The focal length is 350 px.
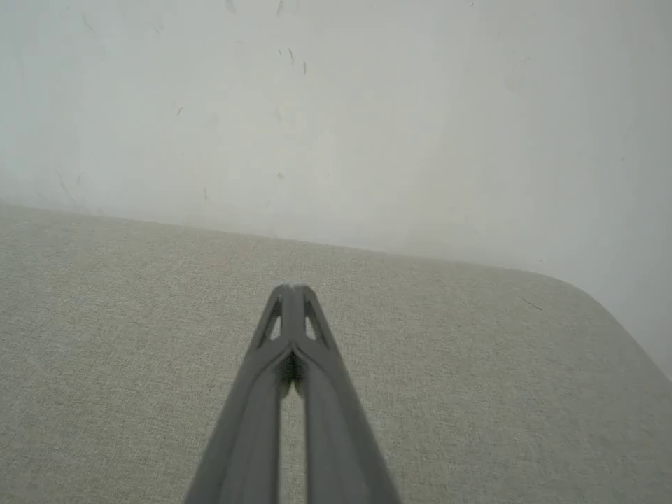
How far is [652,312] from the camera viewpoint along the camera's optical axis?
652 millimetres

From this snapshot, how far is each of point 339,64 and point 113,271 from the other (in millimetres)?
366

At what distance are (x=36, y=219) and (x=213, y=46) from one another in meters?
0.328

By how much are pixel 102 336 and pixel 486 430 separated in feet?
0.976

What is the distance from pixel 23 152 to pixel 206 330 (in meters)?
0.548

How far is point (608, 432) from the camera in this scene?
0.275 metres

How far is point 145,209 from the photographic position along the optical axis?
575mm

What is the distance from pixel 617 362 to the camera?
35.3 cm

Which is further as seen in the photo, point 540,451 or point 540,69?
point 540,69

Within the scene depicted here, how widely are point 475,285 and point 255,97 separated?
37.6 centimetres

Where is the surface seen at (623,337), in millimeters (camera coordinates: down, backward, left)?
(93, -400, -311)

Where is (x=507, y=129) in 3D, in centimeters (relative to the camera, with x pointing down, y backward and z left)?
(-16.3, -48.0, -22.6)

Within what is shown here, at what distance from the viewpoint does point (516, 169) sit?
1.679 ft

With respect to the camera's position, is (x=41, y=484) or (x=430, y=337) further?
(x=430, y=337)

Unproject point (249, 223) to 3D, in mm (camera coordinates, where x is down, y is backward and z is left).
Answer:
(-48, -580, 149)

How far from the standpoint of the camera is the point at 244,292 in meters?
0.333

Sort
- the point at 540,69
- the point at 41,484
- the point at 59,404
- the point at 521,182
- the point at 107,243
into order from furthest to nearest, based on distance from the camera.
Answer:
1. the point at 521,182
2. the point at 540,69
3. the point at 107,243
4. the point at 59,404
5. the point at 41,484

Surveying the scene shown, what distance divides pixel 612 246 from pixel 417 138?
1.191 ft

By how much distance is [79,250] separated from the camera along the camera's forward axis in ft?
1.148

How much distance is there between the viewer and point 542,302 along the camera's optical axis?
0.421 m

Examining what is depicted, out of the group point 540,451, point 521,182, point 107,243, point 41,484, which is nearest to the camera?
point 41,484

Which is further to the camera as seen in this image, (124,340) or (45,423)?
(124,340)

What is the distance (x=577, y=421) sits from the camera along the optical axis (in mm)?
278
